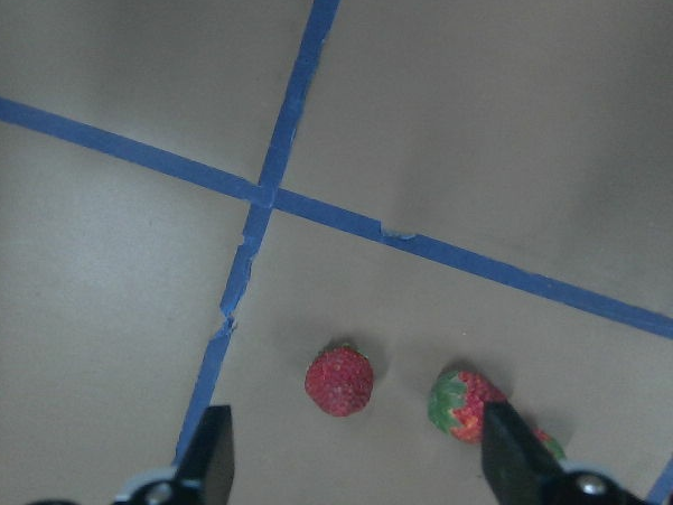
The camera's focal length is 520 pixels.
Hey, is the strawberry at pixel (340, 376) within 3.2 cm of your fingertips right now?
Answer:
nope
